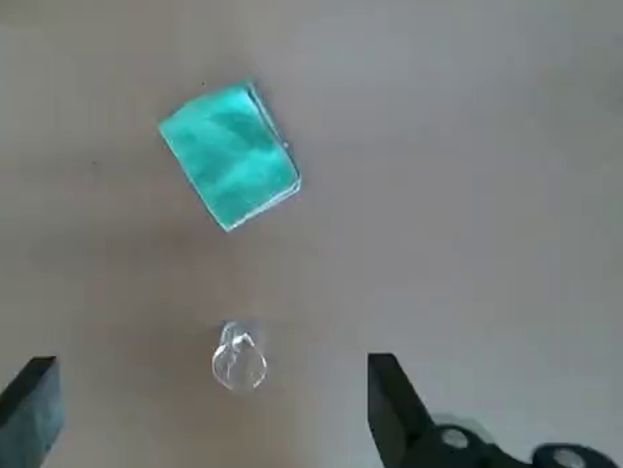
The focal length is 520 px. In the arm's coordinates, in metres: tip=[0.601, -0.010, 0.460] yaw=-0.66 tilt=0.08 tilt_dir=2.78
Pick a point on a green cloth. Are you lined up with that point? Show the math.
Green cloth: at (225, 142)
Spot straight below the gripper: (270, 168)
Offset right in the image: about -0.049 m
Offset up in the image: about 0.030 m
Image right, in the arm's axes = (cos(yaw), sin(yaw)) = (cos(-0.66), sin(-0.66)) = (0.790, -0.613)
Image up, in the arm's axes = (-sin(yaw), cos(yaw)) = (0.613, 0.790)
Move = offset right * image right + offset up * image up = -0.049 * (0.790, -0.613) + 0.030 * (0.613, 0.790) = (-0.020, 0.054) m
New position = tip + move = (0.601, -0.010) + (-0.020, 0.054) = (0.581, 0.044) m
Distance to move = sqrt((-0.020)^2 + 0.054^2) = 0.058 m
Lined up (within 0.02 m)? 0.058 >= 0.02, so no
